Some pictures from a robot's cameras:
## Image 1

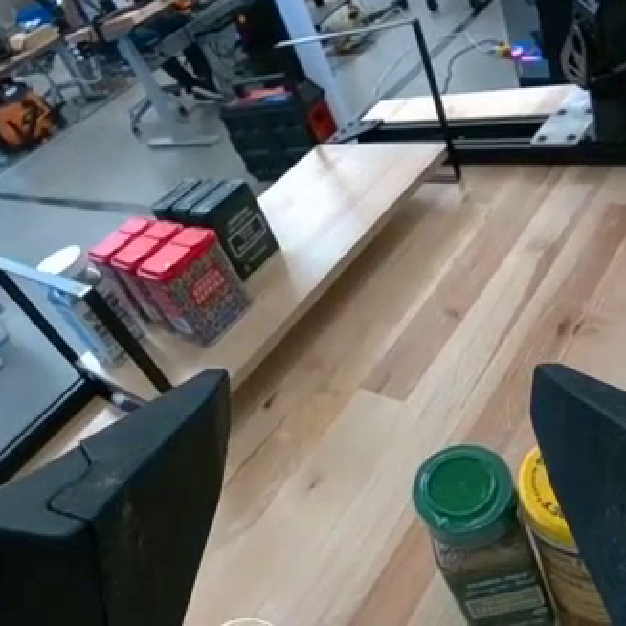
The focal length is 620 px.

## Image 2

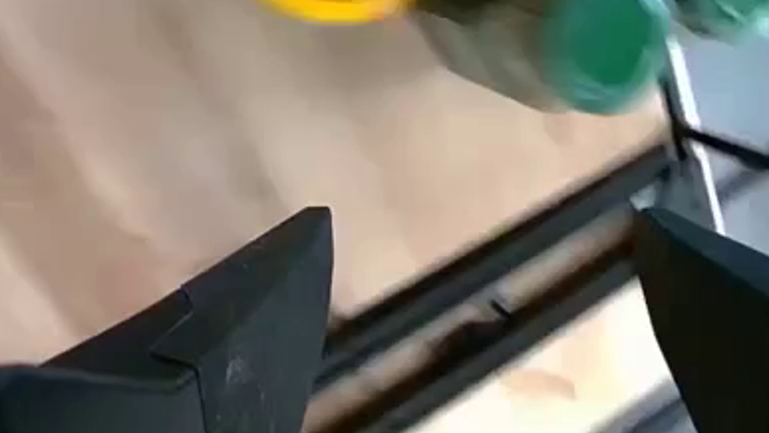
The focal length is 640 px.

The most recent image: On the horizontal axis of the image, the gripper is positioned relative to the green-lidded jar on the left.
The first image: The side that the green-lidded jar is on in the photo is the right.
